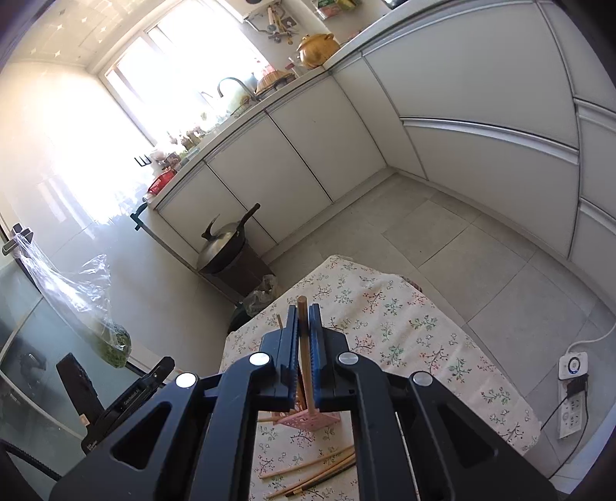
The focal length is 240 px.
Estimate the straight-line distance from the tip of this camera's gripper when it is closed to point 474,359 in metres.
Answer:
0.331

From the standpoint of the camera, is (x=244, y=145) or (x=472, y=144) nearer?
(x=472, y=144)

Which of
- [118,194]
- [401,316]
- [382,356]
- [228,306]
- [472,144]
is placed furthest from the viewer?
[228,306]

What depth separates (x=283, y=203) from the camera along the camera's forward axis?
128.1 cm

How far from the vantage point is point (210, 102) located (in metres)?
1.388

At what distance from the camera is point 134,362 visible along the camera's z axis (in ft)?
1.476

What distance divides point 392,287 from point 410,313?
0.088 metres

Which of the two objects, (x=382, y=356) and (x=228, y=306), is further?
(x=228, y=306)

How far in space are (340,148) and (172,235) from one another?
103.7cm

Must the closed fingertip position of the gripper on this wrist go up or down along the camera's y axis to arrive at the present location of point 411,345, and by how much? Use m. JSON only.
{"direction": "down", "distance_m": 0.124}

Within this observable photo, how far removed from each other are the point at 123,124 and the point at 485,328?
2316 mm

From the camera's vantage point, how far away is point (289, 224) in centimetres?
135.6

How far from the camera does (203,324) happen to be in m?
0.978

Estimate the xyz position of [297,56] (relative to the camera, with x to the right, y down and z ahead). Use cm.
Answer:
(-4.2, -132.3, 116.8)

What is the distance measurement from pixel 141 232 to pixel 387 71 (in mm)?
1232

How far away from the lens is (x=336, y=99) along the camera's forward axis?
1.035 meters

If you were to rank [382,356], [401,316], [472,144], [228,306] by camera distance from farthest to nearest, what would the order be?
[228,306]
[472,144]
[401,316]
[382,356]

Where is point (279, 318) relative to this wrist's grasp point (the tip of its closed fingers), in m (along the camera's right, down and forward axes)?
(-0.066, 0.131, 0.483)

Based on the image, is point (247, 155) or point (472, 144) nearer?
point (472, 144)

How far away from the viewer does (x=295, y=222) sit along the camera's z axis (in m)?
1.355

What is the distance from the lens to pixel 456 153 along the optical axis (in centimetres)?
62.0

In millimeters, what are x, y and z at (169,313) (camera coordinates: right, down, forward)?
(-546, 236, 829)

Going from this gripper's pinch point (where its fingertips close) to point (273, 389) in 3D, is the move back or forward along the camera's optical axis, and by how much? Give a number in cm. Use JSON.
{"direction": "back", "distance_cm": 6.4}

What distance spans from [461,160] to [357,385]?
83.3cm

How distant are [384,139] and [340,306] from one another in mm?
949

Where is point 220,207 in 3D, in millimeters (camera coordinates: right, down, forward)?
(-450, -257, 1210)

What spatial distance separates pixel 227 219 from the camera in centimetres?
125.2
